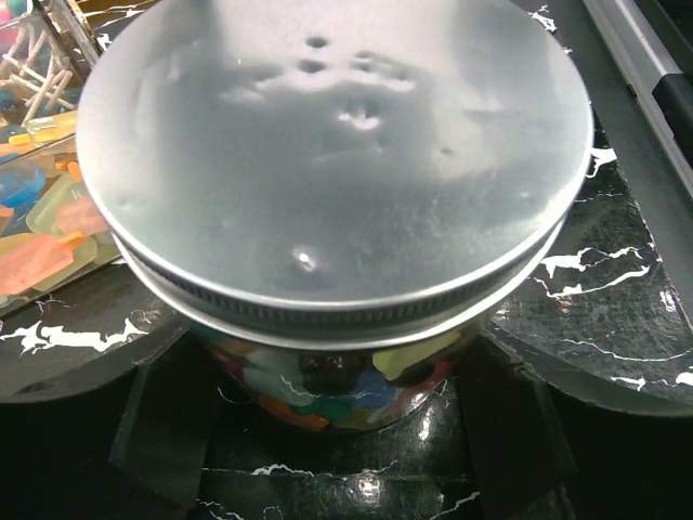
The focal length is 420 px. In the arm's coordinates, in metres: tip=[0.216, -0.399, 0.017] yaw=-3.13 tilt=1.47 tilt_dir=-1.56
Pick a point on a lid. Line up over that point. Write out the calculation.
Lid: pixel (309, 161)
Going straight down, the gripper lands at: (342, 318)
Offset right in the picture ≈ 0.001 m
Offset up in the picture ≈ -0.024 m, after correcting for the viewing angle (in raw pixels, the point is above the landing spot)
Picture right, in the arm's axes = (cos(yaw), sin(yaw)) = (cos(-3.13), sin(-3.13)) = (-1.000, -0.012)
Picture up, in the arm's axes = (-sin(yaw), cos(yaw)) = (0.012, -1.000)
Move = offset right · picture right + offset up · picture up = 0.001 · (-1.000, -0.012) + (-0.024) · (0.012, -1.000) = (-0.001, 0.024) m
Target = tip + move = (0.216, -0.399) + (-0.001, 0.024) = (0.215, -0.375) m
Distance to move = √((-0.001)² + 0.024²) = 0.024 m
Lined up already (within 0.02 m)? 0.024 ≥ 0.02, so no
